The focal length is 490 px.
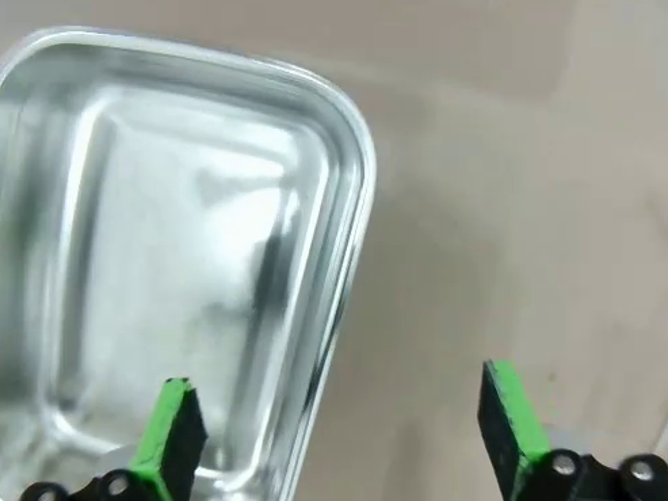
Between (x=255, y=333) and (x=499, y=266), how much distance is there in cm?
10.4

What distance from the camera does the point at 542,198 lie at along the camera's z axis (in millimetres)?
193

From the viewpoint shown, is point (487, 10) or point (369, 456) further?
point (369, 456)

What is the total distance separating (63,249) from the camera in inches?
7.37

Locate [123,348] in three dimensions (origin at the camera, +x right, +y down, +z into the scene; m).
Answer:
(-0.089, 0.041, 0.193)

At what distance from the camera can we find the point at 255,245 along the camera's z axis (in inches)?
7.49

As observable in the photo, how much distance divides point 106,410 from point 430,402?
0.14 meters

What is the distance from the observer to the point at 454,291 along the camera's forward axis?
0.20 metres

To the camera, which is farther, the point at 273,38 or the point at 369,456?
the point at 369,456

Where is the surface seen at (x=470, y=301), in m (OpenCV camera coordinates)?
(0.056, 0.021, 0.197)

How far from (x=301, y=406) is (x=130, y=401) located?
0.249 feet

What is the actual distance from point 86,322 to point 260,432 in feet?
0.29

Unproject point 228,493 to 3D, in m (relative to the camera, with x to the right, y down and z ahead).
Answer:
(-0.049, 0.109, 0.201)

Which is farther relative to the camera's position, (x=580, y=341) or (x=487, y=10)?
(x=580, y=341)

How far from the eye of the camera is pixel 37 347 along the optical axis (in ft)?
0.63

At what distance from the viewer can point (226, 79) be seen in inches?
7.01

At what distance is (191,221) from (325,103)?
0.07 meters

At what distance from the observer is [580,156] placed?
19.2cm

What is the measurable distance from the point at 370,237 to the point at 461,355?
0.06 meters

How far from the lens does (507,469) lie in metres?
0.10

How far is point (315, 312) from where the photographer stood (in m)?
0.20
